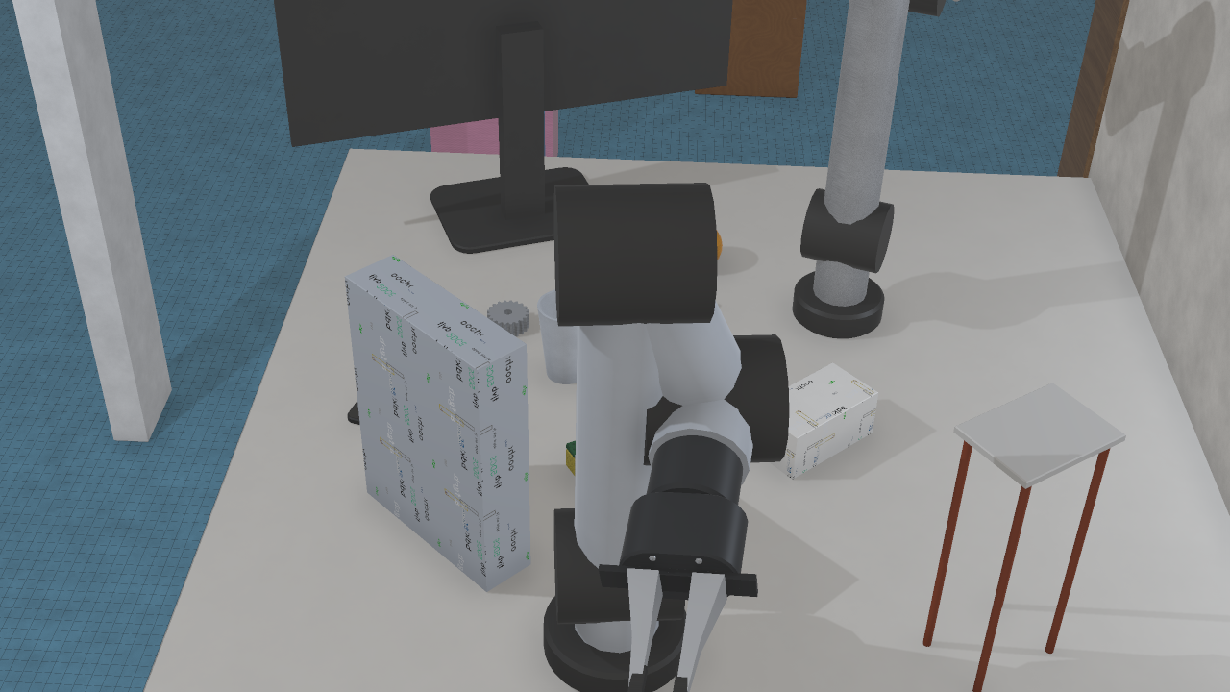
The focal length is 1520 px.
Q: The spot at (563, 85) or the spot at (209, 682): which one is farther away from the camera? Reply in plain English.
A: Of the spot at (563, 85) and the spot at (209, 682), the camera is farther from the spot at (563, 85).
Q: Which of the monitor at (489, 76) and the box at (442, 418) is the camera farther from? Reply in plain English.
A: Comparing the box at (442, 418) and the monitor at (489, 76), the more distant object is the monitor.
Q: how far the box at (442, 418) from the spot at (563, 85)
I need it in metres. No need to be exact. Reply in plain English.
A: The distance from the box at (442, 418) to the spot at (563, 85) is 0.7 m.
Q: Give the depth of the gear at (509, 316) relative to the camera. I need it in metres. No need to be exact. Reply in plain English.
A: From the look of it, the gear at (509, 316) is 1.8 m from the camera.
Q: The spot at (930, 635) — depth? I need it in metres. No need to be exact. Reply in plain English.
A: From where the picture was taken, the spot at (930, 635) is about 1.4 m away.
Q: Which has the larger depth value, the spot at (652, 518) or the spot at (272, 449)? Reply in plain English.
A: From the camera's viewpoint, the farther of the spot at (652, 518) and the spot at (272, 449) is the spot at (272, 449).
Q: Need the farther of the spot at (762, 124) and the spot at (844, 2) from the camera. Reply in plain English.
A: Between the spot at (762, 124) and the spot at (844, 2), the more distant from the lens is the spot at (844, 2).
